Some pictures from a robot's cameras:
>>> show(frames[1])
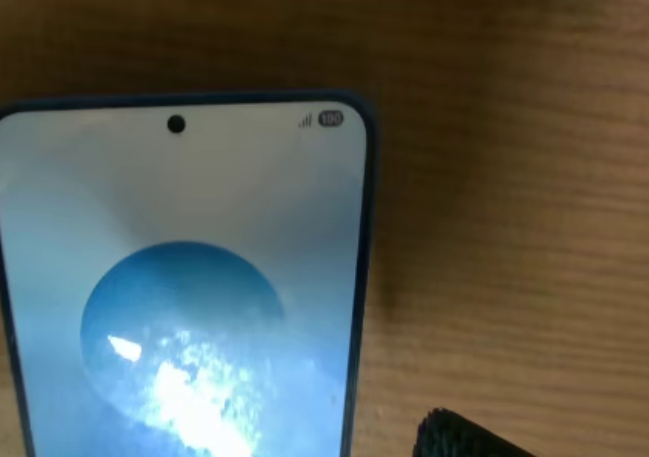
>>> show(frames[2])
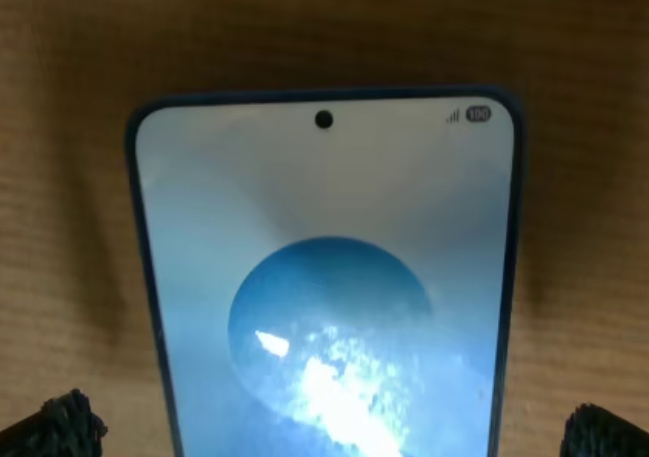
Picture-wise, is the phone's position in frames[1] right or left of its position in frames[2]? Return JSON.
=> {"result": "left"}
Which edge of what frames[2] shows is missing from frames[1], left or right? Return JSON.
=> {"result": "left"}
